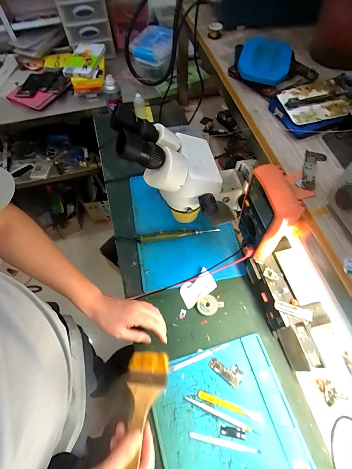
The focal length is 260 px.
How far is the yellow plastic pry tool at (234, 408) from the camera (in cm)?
48.7
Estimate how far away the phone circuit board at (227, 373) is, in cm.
51.6
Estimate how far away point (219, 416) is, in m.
0.475
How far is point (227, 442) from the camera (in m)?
0.460
